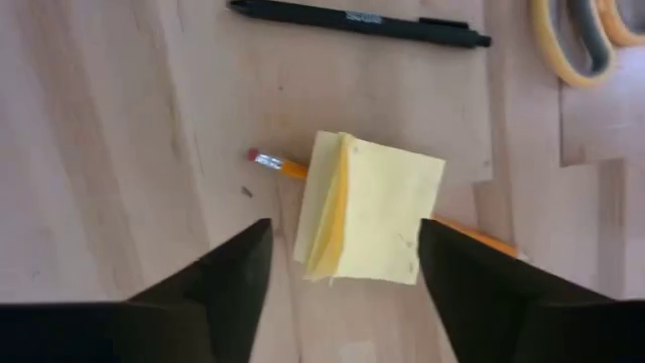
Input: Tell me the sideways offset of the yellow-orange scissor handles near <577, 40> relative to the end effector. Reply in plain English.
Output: Approximately 13.9 centimetres right.
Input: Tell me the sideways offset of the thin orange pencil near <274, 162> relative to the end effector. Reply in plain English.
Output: Approximately 3.7 centimetres left.
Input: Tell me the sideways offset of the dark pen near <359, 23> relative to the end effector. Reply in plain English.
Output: Approximately 1.0 centimetres right.
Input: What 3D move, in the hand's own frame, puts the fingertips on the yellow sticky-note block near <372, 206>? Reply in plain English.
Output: It's 1.7 centimetres right, 2.0 centimetres down and 6.4 centimetres forward.
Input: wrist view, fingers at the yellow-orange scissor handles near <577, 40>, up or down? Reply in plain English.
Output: Up, in the camera frame.
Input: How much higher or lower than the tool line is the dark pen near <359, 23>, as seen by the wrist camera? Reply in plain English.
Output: Looks like 7.1 centimetres up.
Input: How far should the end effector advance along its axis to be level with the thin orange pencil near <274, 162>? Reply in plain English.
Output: 8.2 centimetres.
